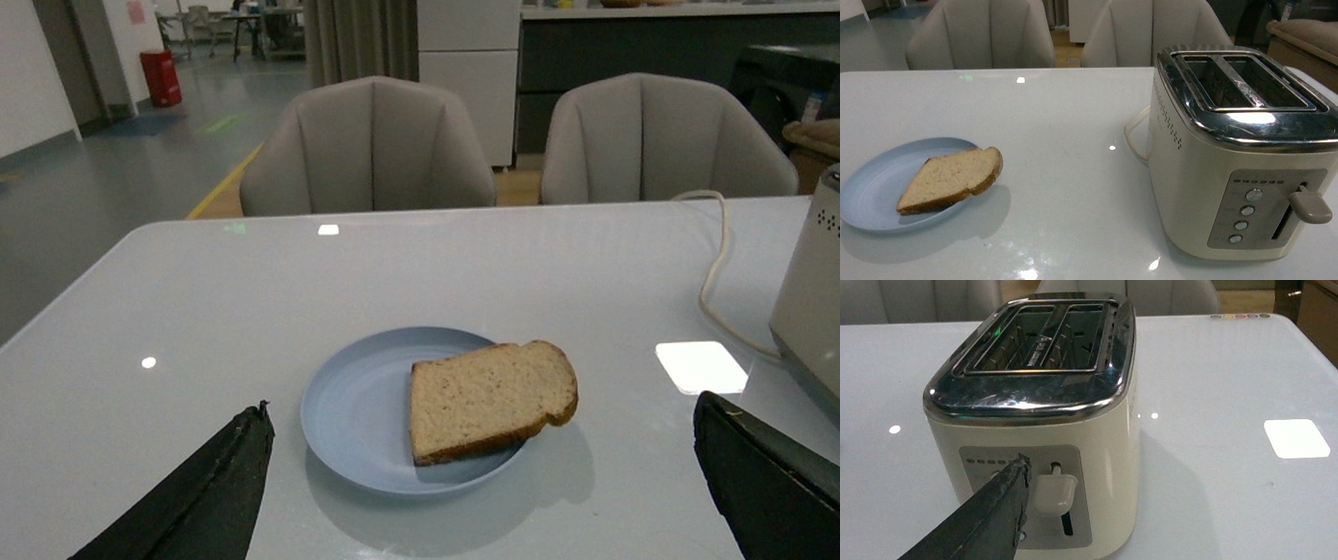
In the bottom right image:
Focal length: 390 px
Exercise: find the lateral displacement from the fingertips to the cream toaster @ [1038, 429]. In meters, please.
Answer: 0.077 meters to the left
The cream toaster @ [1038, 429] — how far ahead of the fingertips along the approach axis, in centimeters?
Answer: 12.8 centimeters
